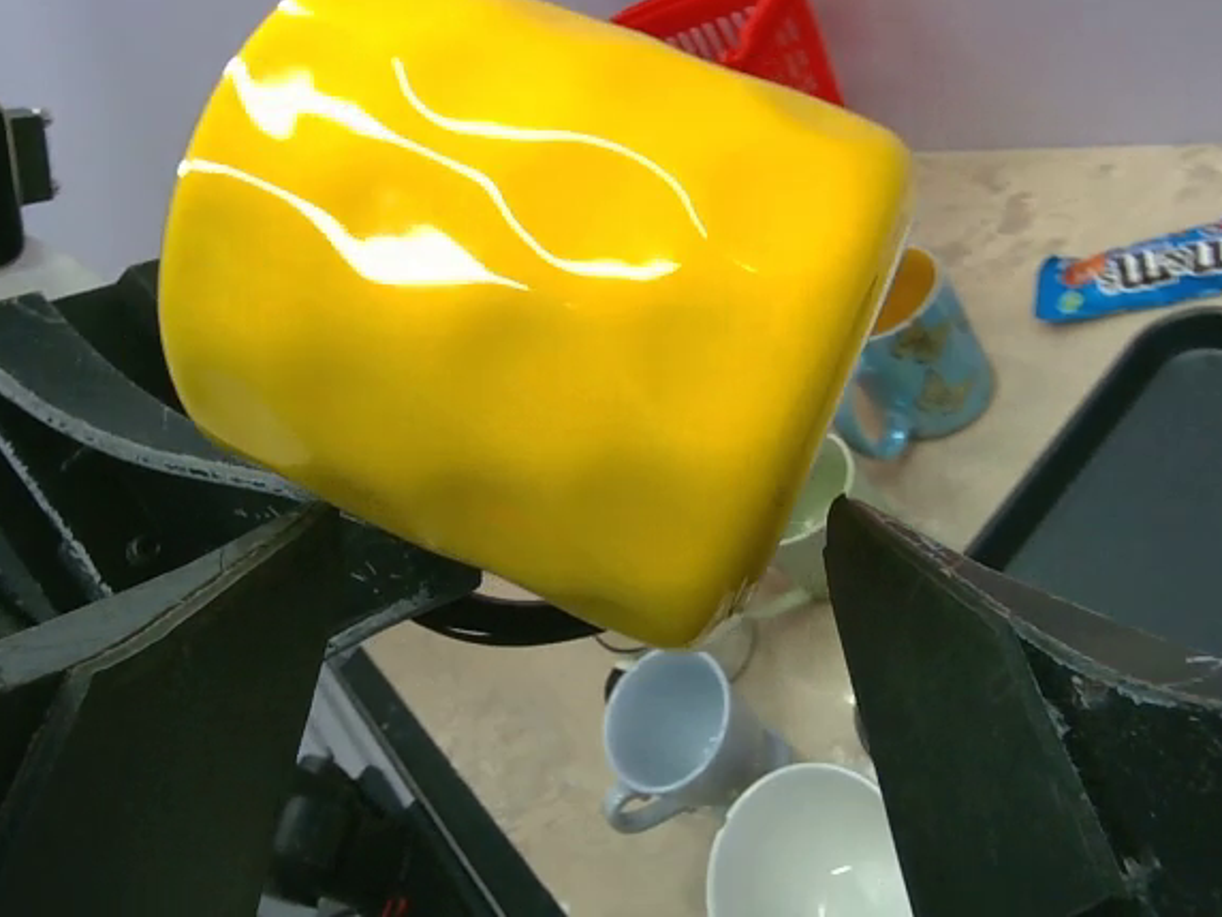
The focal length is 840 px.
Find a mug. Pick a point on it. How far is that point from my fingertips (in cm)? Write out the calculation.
Where the fingertips would meet: at (579, 518), depth ≈ 14.9 cm
Mug: at (923, 370), depth ≈ 54.5 cm
Forward = object depth − fingertip depth = 54.5 − 14.9 = 39.6 cm
Right of the fingertips ≈ 22.0 cm
Down from the fingertips ≈ -4.8 cm
Straight-line distance = √(forward² + right² + down²) = √(39.6² + 22.0² + (-4.8)²) = 45.6 cm
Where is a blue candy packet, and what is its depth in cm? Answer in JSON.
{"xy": [1195, 263], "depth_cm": 53.2}
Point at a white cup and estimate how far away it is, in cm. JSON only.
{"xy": [806, 841], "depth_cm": 45.2}
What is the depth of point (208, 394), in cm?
11.5
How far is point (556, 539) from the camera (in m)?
0.10
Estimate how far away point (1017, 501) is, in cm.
50.6
